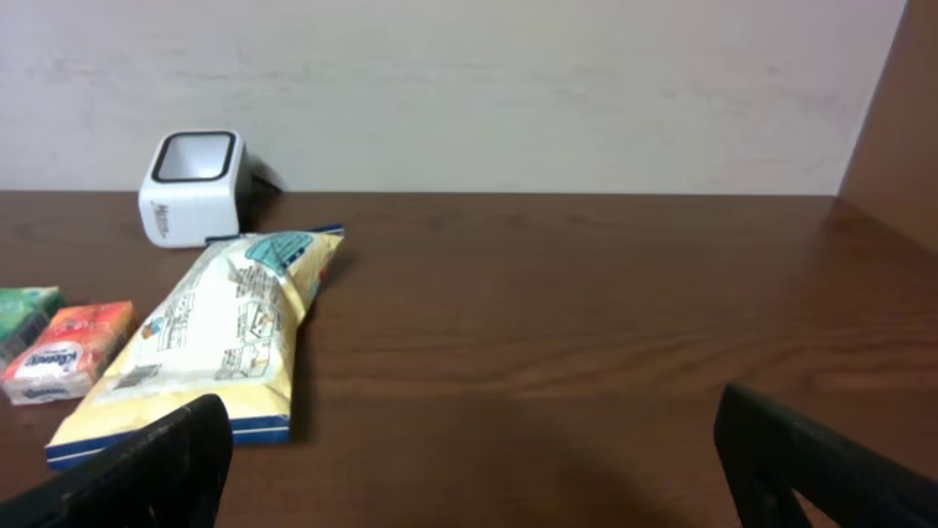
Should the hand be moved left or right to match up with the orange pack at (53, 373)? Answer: Left
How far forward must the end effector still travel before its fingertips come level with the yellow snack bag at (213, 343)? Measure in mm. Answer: 183 millimetres
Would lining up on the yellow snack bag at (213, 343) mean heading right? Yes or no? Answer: No
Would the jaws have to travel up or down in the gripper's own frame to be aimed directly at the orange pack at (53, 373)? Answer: Down
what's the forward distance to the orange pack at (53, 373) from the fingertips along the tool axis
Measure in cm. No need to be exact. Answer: 16 centimetres
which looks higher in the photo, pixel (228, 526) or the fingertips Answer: The fingertips
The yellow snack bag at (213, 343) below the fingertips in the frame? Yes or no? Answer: No
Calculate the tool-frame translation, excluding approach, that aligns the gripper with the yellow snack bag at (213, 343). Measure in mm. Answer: 164 millimetres to the left; 104 millimetres down
